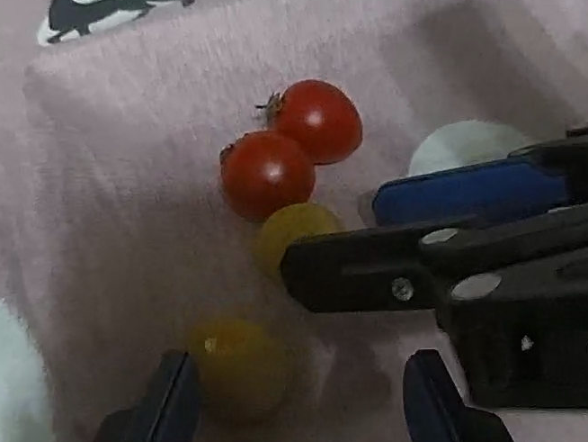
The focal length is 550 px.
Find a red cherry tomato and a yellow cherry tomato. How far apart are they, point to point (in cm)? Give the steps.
Red cherry tomato: at (268, 171), depth: about 16.6 cm
Yellow cherry tomato: at (303, 220), depth: about 15.6 cm
Difference in the image plane: about 1.8 cm
Depth difference = 16.6 - 15.6 = 1.0 cm
Total distance = sqrt(difference in the image plane^2 + depth difference^2) = sqrt(1.8^2 + 1.0^2) = 2.1 cm
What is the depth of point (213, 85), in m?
0.191
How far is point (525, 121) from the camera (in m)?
0.208
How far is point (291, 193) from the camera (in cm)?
16.9
